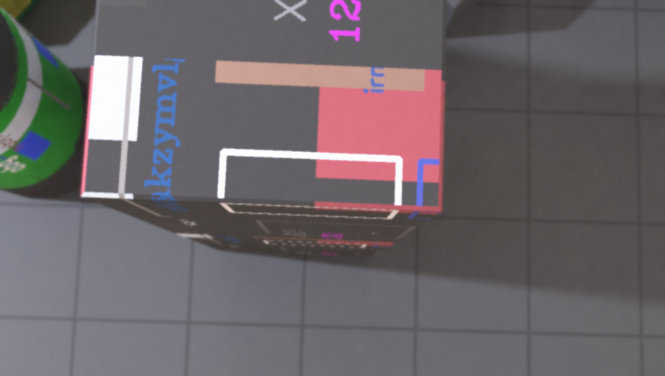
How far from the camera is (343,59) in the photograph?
161 millimetres

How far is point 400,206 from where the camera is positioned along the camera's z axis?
0.158 m

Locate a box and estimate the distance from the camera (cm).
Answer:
(269, 120), 15.9 cm

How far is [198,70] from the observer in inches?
6.31

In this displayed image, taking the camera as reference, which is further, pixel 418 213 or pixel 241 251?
pixel 241 251

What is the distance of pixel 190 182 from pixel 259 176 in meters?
0.013

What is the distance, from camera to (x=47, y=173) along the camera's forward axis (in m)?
0.326

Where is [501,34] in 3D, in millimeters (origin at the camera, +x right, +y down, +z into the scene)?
(79, -72, 382)

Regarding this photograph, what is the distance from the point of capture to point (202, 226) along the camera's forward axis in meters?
0.225

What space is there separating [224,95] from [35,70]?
14.3 centimetres

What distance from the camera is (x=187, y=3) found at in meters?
0.162

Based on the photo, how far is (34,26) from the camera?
0.379 m

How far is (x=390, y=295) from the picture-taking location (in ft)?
1.200

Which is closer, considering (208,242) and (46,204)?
(208,242)

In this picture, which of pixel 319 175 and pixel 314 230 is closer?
pixel 319 175

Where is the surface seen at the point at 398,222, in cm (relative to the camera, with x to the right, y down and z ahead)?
(1.5, 0.8, 18.8)

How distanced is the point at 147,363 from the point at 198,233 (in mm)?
129

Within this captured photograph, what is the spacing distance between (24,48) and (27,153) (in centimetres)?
4.3
